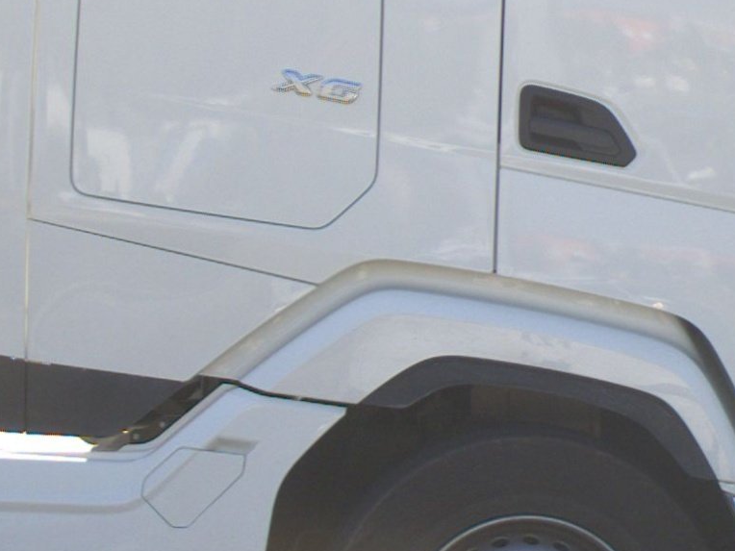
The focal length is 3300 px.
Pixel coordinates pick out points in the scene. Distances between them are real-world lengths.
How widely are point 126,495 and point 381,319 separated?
0.71 metres

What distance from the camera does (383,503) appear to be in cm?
756

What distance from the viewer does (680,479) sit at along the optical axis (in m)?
7.57

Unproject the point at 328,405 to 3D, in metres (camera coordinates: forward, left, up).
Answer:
(8.49, 0.10, -0.33)

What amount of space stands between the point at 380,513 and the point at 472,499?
0.72 feet

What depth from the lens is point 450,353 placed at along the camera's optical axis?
7577 mm

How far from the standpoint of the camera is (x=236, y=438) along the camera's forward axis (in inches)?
330

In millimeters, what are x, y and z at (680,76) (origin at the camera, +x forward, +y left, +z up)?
(7514, -717, 452)

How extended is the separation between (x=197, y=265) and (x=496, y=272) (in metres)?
0.69

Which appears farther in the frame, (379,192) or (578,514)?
(578,514)

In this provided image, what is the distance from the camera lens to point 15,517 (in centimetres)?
768

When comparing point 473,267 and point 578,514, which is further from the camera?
point 578,514

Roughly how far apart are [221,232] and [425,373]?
1.87 feet

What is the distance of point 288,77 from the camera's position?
24.9 feet

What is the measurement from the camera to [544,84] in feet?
24.7

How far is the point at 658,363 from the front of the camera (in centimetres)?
755

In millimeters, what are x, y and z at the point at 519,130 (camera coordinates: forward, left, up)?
(7535, -349, 330)

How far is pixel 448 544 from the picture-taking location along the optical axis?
7607 millimetres

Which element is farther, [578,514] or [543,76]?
[578,514]

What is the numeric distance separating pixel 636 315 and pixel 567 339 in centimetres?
17

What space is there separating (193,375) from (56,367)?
331mm
